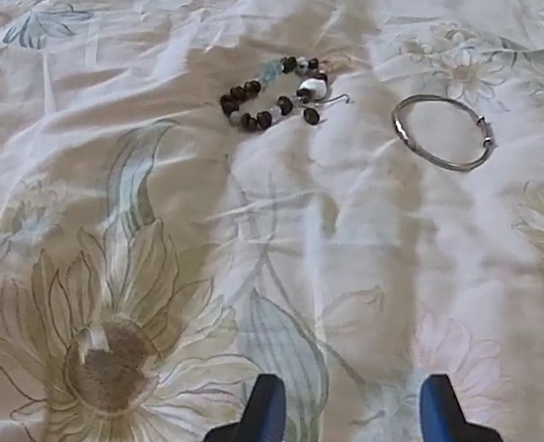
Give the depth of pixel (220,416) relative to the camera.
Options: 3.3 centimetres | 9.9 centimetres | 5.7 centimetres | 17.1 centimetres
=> 17.1 centimetres
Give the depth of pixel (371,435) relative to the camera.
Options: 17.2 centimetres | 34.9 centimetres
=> 17.2 centimetres
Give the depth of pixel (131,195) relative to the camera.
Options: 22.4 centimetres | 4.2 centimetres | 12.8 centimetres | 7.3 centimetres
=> 22.4 centimetres
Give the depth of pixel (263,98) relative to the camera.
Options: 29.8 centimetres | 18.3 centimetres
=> 29.8 centimetres
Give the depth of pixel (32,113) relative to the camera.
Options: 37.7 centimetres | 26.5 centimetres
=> 26.5 centimetres
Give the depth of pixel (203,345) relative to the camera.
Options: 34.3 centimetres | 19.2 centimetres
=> 19.2 centimetres
